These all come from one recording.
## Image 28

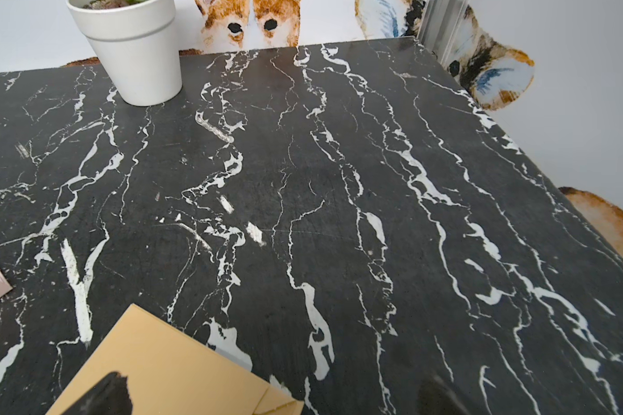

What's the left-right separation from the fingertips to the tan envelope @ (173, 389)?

5 centimeters to the left, approximately.

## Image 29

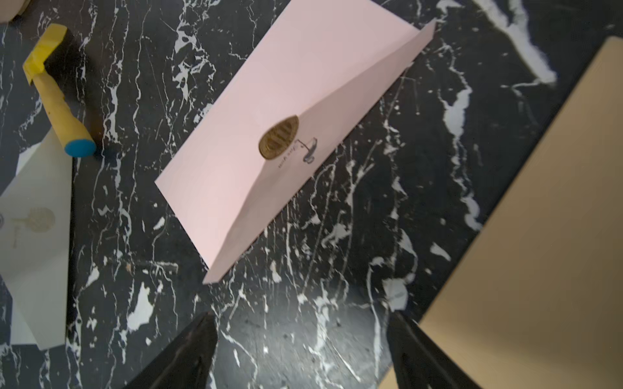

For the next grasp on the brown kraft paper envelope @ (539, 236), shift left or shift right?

Easy: right.

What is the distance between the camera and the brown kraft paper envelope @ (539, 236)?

11 centimeters or so.

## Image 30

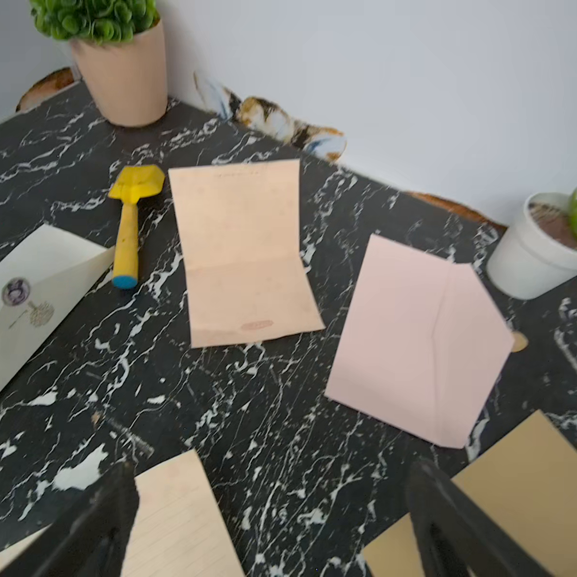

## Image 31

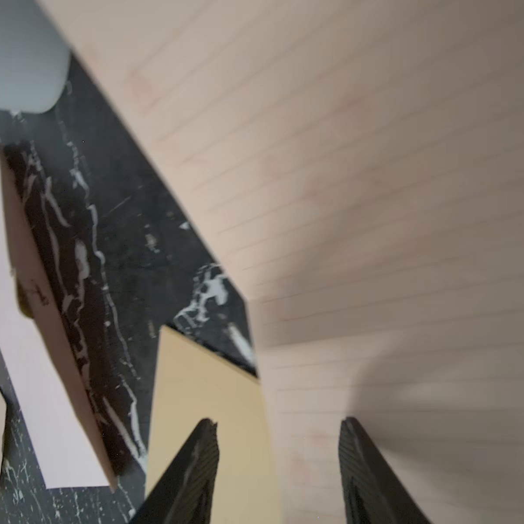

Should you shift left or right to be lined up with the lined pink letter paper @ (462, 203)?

I'm going with right.

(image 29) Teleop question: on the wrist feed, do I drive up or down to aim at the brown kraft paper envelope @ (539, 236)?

It's up.

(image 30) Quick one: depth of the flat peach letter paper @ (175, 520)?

About 21 centimeters.

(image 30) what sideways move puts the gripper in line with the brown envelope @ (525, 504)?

21 centimeters to the right, roughly.

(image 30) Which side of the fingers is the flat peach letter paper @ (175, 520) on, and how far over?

About 7 centimeters to the left.

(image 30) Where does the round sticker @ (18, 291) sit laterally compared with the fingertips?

For the round sticker @ (18, 291): 23 centimeters to the left.

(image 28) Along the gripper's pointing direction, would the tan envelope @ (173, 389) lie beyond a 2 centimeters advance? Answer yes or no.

yes

